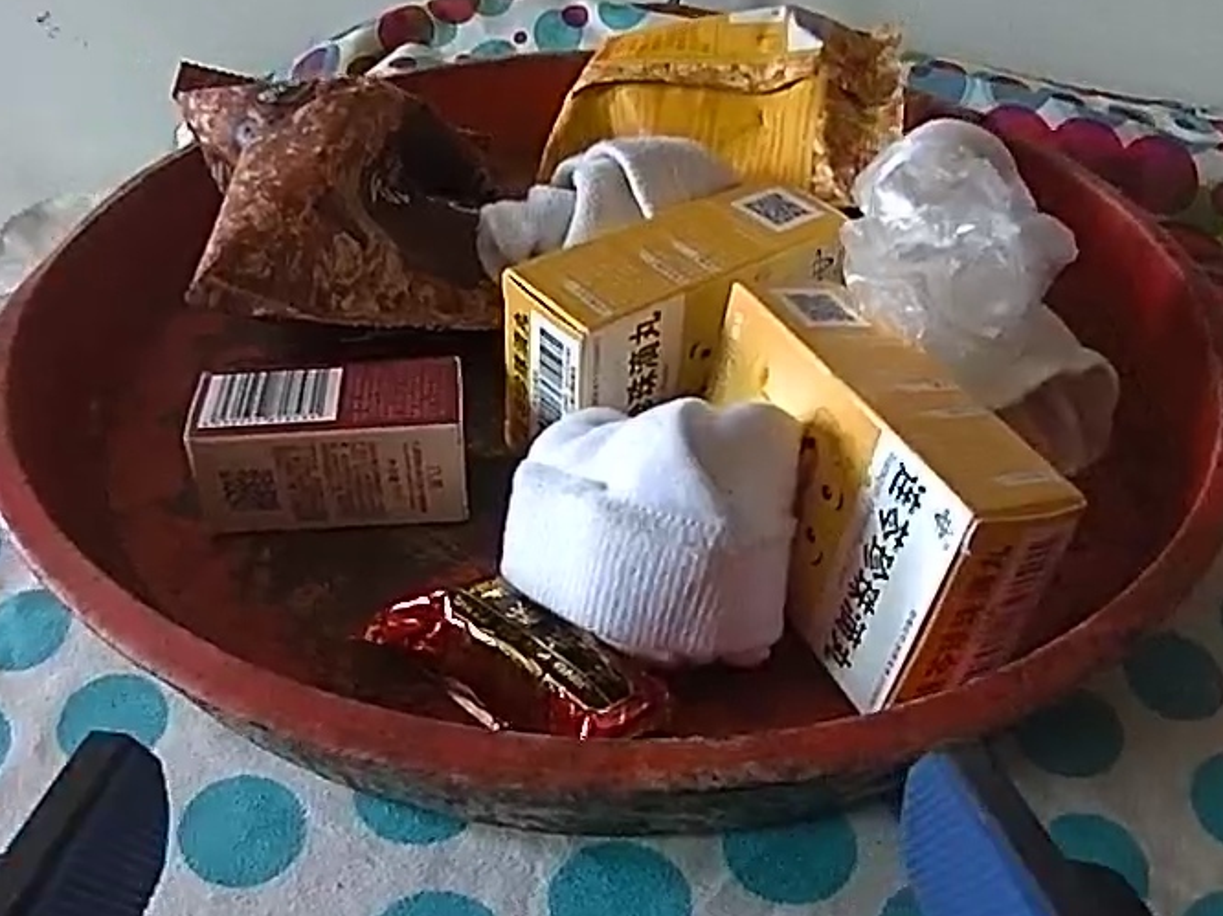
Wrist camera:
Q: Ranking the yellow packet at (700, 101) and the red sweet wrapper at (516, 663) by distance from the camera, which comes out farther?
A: the yellow packet
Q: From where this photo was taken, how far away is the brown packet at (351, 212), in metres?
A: about 0.284 m
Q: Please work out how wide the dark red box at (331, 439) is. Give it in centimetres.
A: about 3.7 cm
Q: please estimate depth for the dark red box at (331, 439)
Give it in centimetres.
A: about 24.7 cm
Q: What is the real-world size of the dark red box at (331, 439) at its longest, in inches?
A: about 2.5 in
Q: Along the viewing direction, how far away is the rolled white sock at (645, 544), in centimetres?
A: about 19.6 cm
